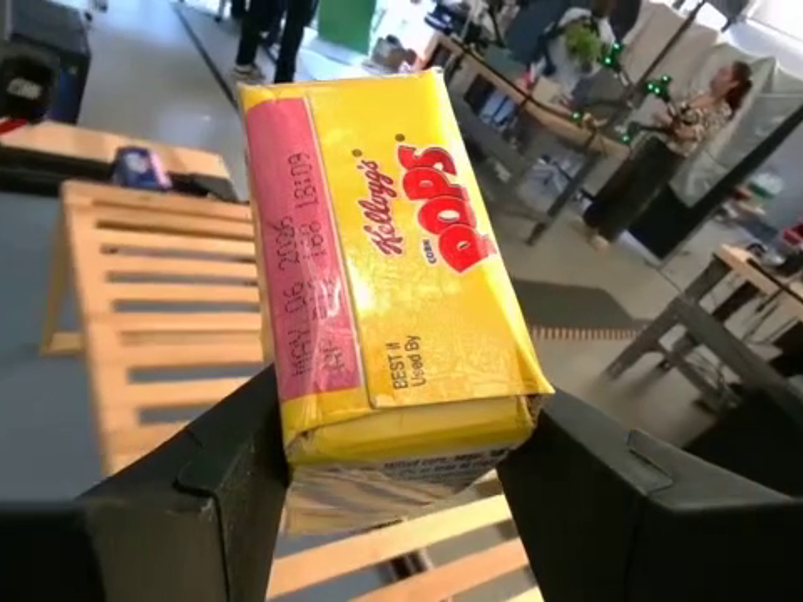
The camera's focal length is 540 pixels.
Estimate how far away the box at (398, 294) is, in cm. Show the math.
Real size ≈ 3.9 cm
Endpoints: (263, 313), (510, 280)
Size in the image = √((510 − 263)² + (313 − 280)²) = 249 px
Depth = focal length × real size / size in the image = 540 × 3.9 / 249 = 8.5 cm
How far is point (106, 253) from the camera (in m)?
0.37
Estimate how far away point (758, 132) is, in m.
3.13
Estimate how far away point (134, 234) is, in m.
0.39
